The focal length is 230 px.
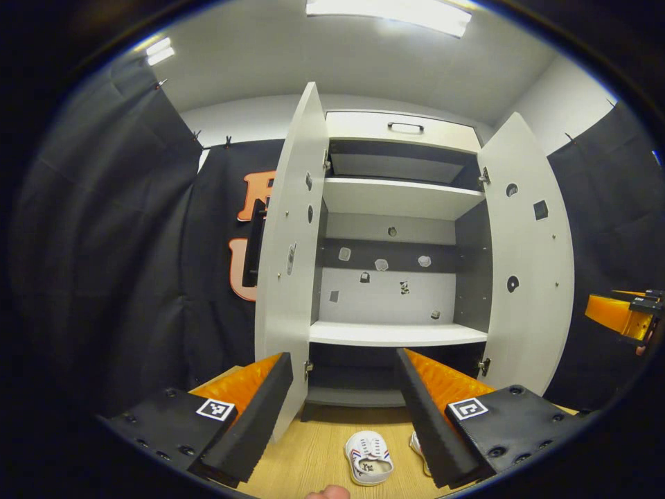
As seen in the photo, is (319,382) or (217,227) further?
(217,227)

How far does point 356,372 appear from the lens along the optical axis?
0.636 m

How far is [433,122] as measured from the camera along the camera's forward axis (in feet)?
1.881

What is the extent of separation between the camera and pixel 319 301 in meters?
0.740

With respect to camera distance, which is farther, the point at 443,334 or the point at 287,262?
the point at 443,334

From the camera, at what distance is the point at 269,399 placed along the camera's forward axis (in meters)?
0.091

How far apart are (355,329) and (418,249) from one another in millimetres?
387

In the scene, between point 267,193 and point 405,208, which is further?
point 267,193

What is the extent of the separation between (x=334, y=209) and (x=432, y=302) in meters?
0.518

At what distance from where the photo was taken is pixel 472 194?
0.521 meters

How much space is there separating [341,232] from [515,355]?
0.670 m

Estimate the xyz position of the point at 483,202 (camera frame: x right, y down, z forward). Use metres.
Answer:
(0.440, -0.159, 0.526)

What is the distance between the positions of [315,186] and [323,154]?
0.133 m

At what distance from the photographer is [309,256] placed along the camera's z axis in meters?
0.471

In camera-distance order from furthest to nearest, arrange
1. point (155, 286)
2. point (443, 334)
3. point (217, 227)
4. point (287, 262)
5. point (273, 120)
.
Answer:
point (273, 120)
point (217, 227)
point (155, 286)
point (443, 334)
point (287, 262)

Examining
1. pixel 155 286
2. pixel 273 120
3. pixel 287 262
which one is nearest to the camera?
pixel 287 262

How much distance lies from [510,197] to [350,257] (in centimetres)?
54.4

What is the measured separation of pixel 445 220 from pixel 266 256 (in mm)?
723

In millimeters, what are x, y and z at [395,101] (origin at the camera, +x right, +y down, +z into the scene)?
(599, -1681, 1677)

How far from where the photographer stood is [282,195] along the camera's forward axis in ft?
0.953

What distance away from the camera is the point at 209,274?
3.162ft

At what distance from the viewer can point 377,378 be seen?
586mm

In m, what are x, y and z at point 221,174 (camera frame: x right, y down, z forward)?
(-0.617, -0.472, 1.052)
